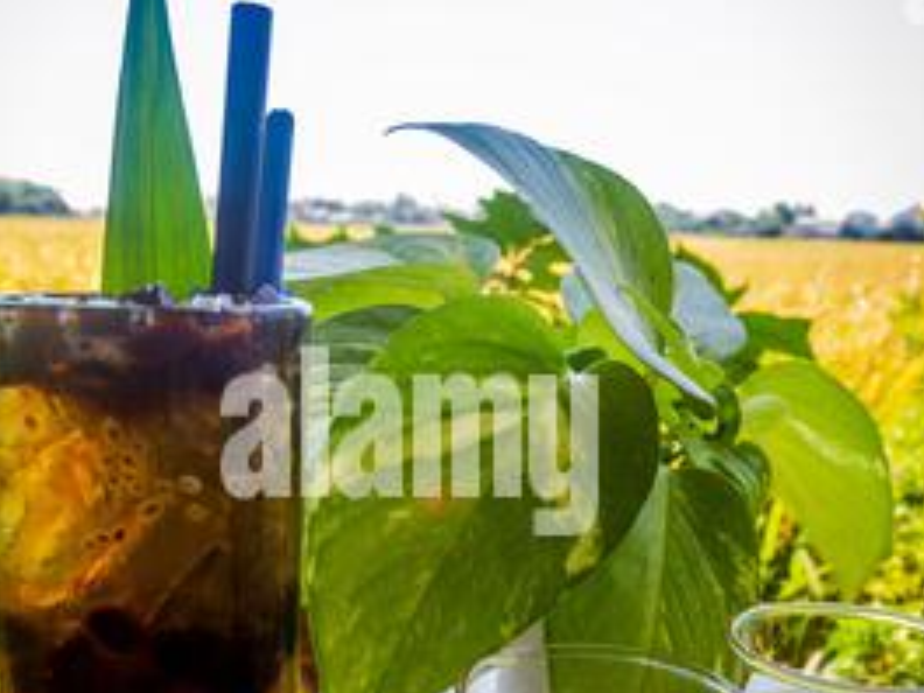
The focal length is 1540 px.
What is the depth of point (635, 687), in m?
0.28
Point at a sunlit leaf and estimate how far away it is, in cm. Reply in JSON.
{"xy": [152, 155], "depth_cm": 28.4}
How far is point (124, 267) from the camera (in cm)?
28.8
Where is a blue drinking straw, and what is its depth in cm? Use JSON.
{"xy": [243, 148], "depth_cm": 27.2}
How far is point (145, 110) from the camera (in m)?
0.28
